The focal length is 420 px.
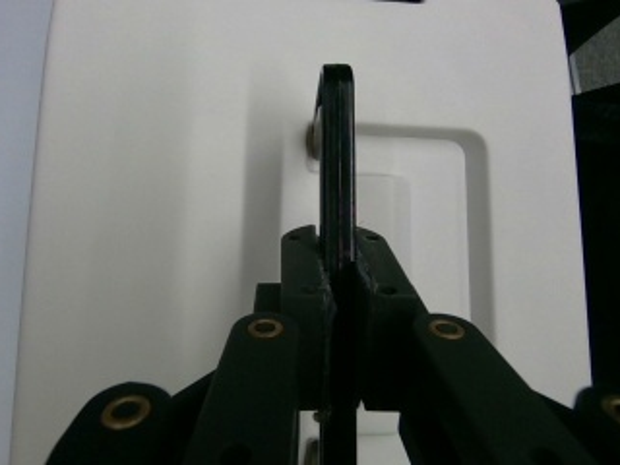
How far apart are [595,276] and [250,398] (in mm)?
407

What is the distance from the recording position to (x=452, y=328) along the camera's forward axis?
0.07 metres

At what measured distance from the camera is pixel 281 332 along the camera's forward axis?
71mm

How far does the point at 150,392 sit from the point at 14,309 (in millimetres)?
283

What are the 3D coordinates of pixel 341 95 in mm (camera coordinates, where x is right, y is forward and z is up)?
(8, 103, 33)

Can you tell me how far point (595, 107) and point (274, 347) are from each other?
18.68 inches

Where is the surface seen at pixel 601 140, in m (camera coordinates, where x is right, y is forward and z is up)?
(0.276, 0.407, 0.087)

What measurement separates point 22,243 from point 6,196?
0.120 ft

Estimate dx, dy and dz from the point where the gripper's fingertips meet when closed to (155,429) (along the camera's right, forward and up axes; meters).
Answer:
(-0.025, -0.060, -0.018)

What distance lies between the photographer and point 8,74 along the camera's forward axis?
307mm

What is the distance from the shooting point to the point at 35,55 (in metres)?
0.31

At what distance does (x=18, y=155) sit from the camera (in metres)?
0.30

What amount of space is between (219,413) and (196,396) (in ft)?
0.04

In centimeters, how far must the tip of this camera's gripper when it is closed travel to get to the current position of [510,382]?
6.0

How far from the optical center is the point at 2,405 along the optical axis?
0.854ft

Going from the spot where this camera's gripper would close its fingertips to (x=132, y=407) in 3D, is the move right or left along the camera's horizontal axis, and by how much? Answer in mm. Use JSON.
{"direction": "left", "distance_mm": 30}

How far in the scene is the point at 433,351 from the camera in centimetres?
6.7

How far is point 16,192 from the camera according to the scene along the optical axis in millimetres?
292

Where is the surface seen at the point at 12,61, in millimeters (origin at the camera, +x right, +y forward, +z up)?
(-227, 309, 131)

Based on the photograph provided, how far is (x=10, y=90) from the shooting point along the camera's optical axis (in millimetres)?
305
